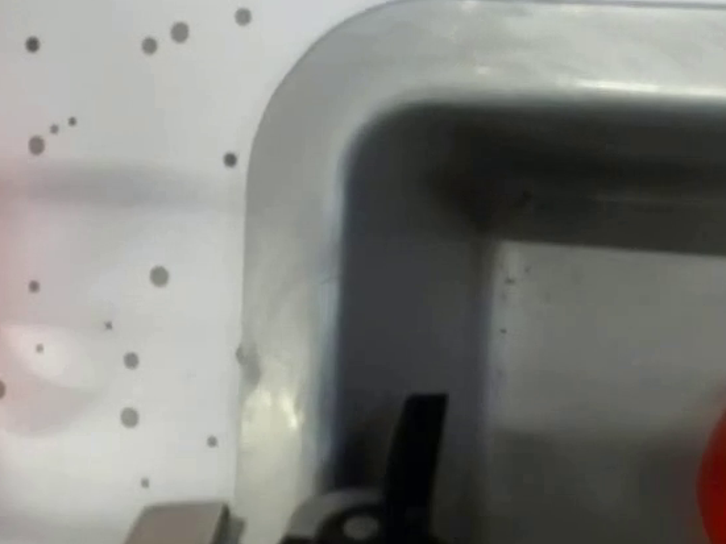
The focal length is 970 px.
Is it the spot at pixel <272, 41> or the spot at pixel <664, 269> that's farther from the camera?
=> spot at pixel <664, 269>
If you measured from the camera, how much farther would the spot at pixel <542, 495> be than the spot at pixel <225, 278>, in cm? Roughly is fine. Leave out the unit.
=> 4
Range to the spot at pixel <125, 522>, in cm? Roughly is fine. Leave out the unit.
=> 16
How far is it from the spot at pixel <310, 415> over to the spot at pixel <125, 522>, in cm? Roughly is fine. Leave out the unit.
=> 4
Is distance camera to the spot at pixel <310, 415> smaller than 9 cm?
=> no
How far away does the spot at pixel <106, 543> sit from the point where this was shot, in cm? Roughly is fine. Leave out the unit.
=> 16
How far apart are the spot at pixel <225, 278> and the spot at pixel <664, 269> in real space, point to point, in cm? Roughly is fine. Leave out the unit.
=> 8
